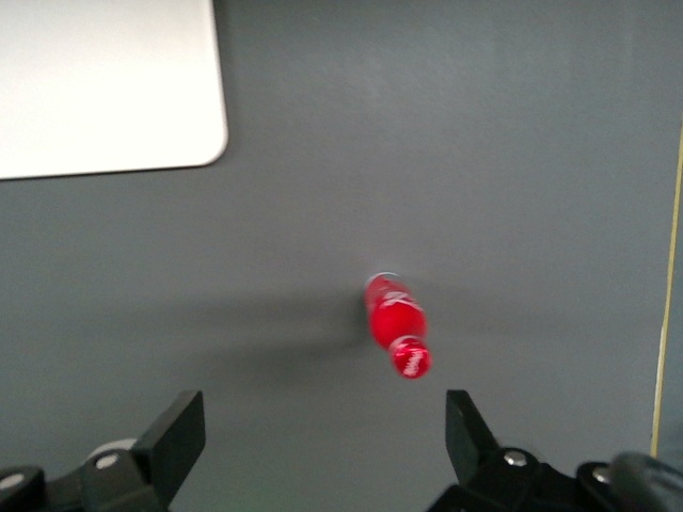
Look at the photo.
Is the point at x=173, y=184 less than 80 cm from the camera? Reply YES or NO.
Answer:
YES.
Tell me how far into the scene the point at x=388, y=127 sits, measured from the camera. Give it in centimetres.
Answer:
The point at x=388, y=127 appears at a camera distance of 44.9 cm.
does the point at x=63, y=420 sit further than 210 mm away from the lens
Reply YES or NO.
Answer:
YES.
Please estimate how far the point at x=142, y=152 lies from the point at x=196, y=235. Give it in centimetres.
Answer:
The 3D distance between the point at x=142, y=152 and the point at x=196, y=235 comes to 10.5 cm.
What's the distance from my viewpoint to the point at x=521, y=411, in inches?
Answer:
In this image, the depth of the point at x=521, y=411 is roughly 20.6 in.
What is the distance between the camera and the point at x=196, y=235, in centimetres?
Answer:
The point at x=196, y=235 has a depth from the camera of 46.2 cm.
